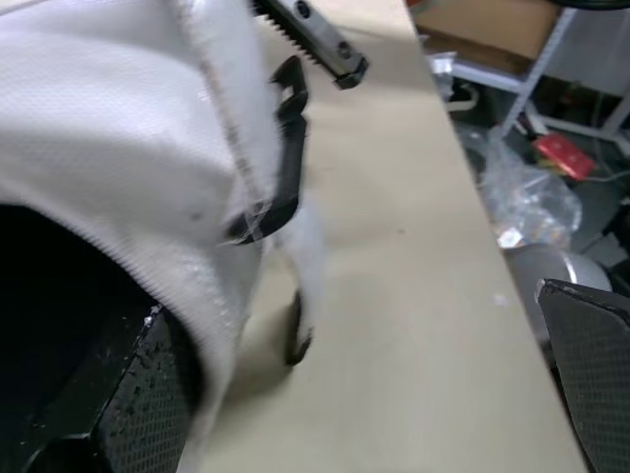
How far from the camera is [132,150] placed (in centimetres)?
7.2

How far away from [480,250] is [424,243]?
23 mm

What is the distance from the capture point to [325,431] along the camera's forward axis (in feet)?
0.401

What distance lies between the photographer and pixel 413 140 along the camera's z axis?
22.9 centimetres

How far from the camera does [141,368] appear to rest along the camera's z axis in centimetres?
6.5

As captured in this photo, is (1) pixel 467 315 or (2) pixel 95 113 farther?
(1) pixel 467 315

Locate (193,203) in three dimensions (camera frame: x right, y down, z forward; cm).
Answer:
(-1.9, -0.5, 7.5)

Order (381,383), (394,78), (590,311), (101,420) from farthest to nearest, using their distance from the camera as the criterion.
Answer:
(394,78)
(381,383)
(590,311)
(101,420)

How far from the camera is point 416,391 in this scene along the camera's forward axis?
0.136m

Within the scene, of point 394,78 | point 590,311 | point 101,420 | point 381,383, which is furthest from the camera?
point 394,78

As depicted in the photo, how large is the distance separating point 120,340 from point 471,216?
0.533ft

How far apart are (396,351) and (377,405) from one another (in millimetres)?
20

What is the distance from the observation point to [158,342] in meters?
0.071

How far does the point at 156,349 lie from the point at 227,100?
1.46 inches

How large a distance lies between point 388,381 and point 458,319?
0.123 ft

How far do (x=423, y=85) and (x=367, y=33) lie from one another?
0.061m

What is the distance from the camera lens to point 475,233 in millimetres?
190

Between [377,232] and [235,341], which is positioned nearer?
[235,341]

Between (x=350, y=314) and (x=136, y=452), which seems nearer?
(x=136, y=452)

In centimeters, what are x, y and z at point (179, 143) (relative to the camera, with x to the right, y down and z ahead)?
(-2.1, -1.4, 7.6)

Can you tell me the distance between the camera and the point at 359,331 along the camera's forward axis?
0.480ft

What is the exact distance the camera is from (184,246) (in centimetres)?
7.4

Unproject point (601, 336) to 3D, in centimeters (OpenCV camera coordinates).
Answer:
(4.8, 1.7, 7.7)
